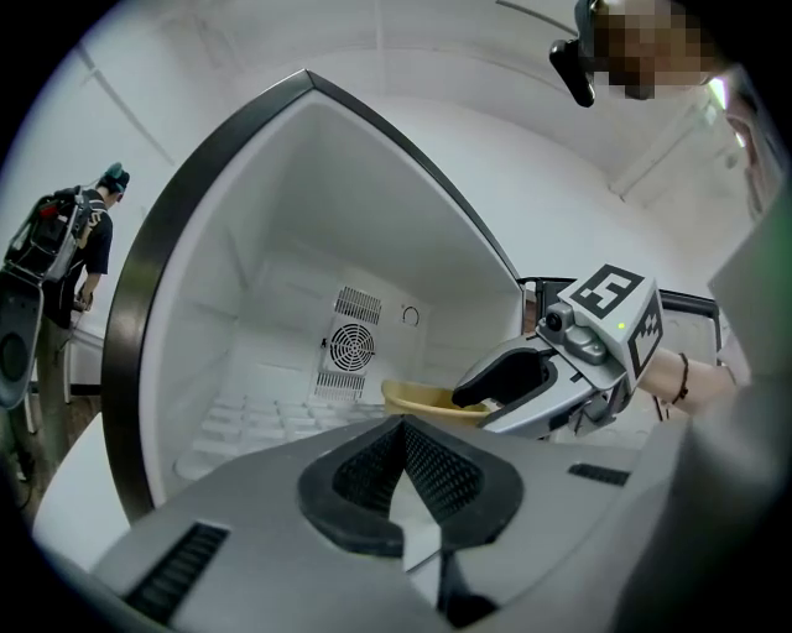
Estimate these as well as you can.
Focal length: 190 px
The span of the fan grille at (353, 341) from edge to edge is 0.08m.
